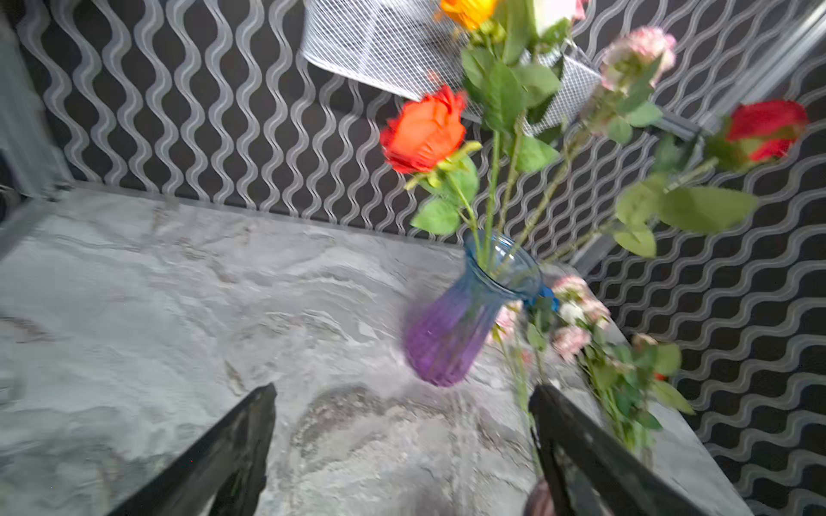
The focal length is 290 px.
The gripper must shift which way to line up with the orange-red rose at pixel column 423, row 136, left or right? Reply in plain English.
Right, no doubt.
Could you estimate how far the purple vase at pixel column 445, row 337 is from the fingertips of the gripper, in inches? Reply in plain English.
Around 12.4 inches to the purple vase at pixel column 445, row 337.
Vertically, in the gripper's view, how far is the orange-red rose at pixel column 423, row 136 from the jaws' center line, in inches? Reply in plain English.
Moving 2.2 inches up aligns it.
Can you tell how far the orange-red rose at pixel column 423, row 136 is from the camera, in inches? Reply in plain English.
Maybe 9.2 inches.
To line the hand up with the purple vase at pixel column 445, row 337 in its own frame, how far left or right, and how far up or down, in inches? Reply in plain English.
The alignment correction needed for the purple vase at pixel column 445, row 337 in the tool frame is 2.1 inches right and 7.9 inches down.
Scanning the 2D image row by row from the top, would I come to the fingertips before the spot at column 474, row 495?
Yes.
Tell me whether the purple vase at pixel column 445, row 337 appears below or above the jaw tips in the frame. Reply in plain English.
The purple vase at pixel column 445, row 337 appears above the jaw tips in the frame.
